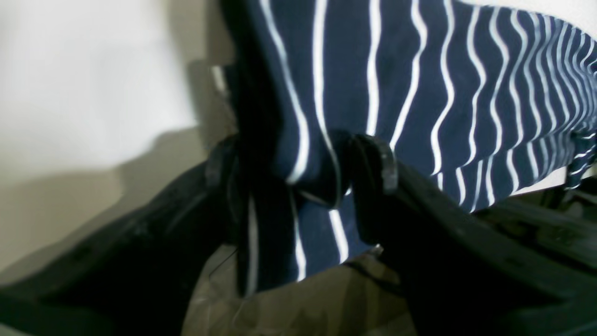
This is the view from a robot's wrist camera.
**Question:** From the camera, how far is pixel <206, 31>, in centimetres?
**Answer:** It's 9.6 cm away.

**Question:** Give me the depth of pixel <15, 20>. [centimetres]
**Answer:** The camera is 7.4 cm from pixel <15, 20>.

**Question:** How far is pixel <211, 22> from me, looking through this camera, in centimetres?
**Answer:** I'd say 9.6 cm.

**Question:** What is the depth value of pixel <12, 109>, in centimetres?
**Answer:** 7.9 cm.

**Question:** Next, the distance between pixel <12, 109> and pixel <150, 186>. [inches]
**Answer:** Straight line: 1.9 in.

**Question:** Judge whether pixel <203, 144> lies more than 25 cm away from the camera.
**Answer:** nope

